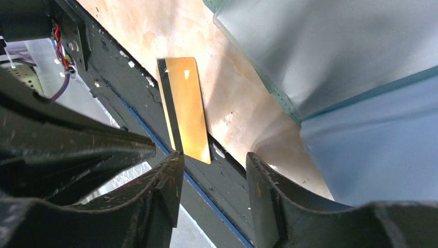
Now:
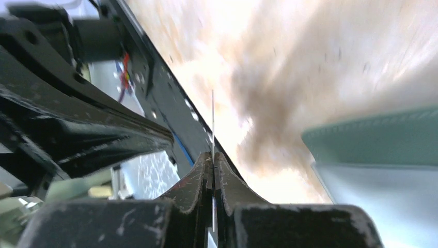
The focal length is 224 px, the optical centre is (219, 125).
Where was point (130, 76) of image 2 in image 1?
[68, 52]
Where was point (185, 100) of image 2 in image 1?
[120, 51]
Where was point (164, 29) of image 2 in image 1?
out of view
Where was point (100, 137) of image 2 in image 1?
moved
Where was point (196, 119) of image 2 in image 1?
[133, 66]
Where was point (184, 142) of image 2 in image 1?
[129, 102]
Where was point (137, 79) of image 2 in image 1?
[71, 49]
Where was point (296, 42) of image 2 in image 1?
out of view
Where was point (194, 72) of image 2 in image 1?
[119, 11]
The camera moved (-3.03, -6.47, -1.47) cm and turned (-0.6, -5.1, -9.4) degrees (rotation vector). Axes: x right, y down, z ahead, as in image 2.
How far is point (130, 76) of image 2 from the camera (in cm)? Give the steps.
In image 1: (68, 52)
Lens distortion: small
Corrected for the turn = (68, 52) rotated by (0.6, 5.1, 9.4) degrees = (108, 32)
Parallax in y = 32 - 76 = -44 px
Pixels from centre = 32 - 125 = -93 px
Depth = (focal length * move down - pixels from centre * move ahead) / parallax = (224 * (-6.47) - (-93) * (-1.47)) / (-44) = (-1449.28 - 136.71) / (-44) = -1585.99 / (-44) = 36.0 cm
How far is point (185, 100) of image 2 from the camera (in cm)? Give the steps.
In image 1: (120, 51)
Lens distortion: small
Corrected for the turn = (120, 51) rotated by (0.6, 5.1, 9.4) degrees = (156, 38)
Parallax in y = 38 - 100 = -62 px
Pixels from centre = 38 - 125 = -87 px
Depth = (focal length * move down - pixels from centre * move ahead) / parallax = (224 * (-6.47) - (-87) * (-1.47)) / (-62) = (-1449.28 - 127.89) / (-62) = -1577.17 / (-62) = 25.4 cm
